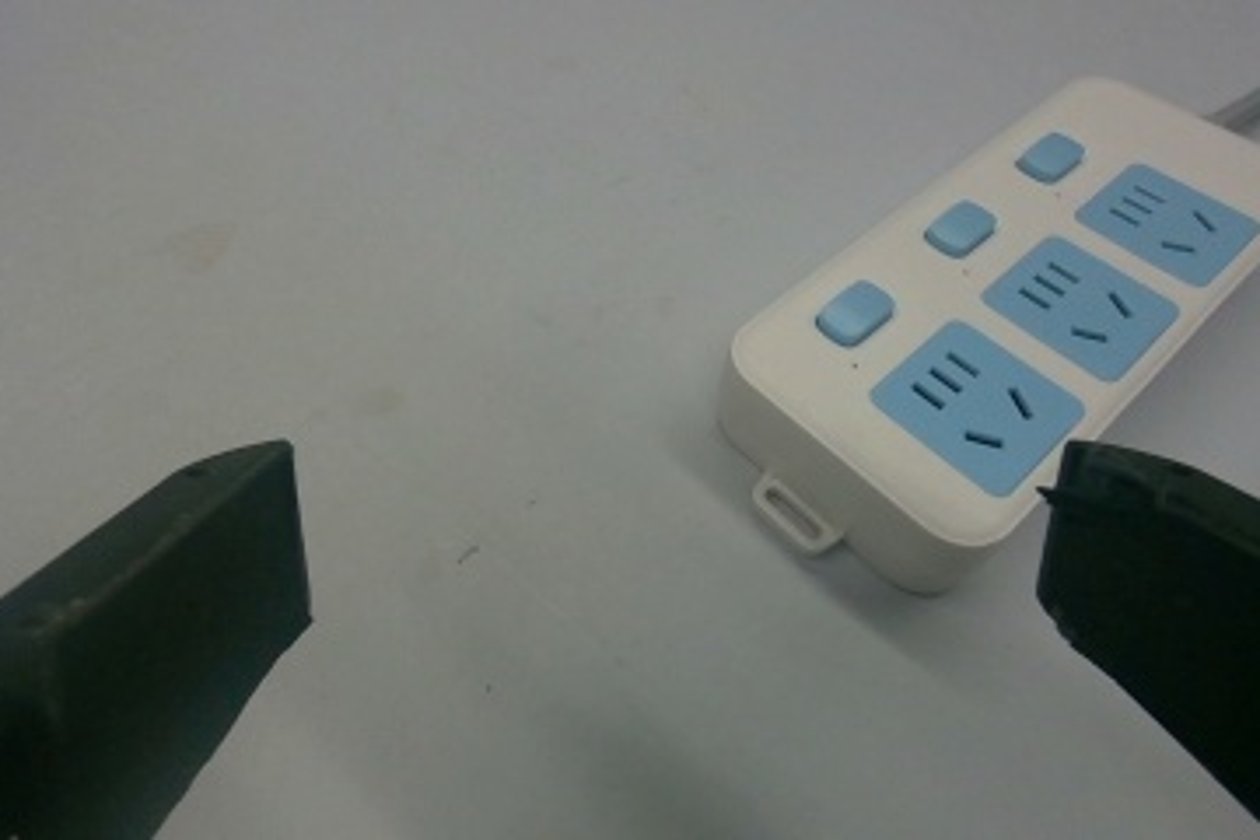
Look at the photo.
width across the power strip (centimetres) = 7.0
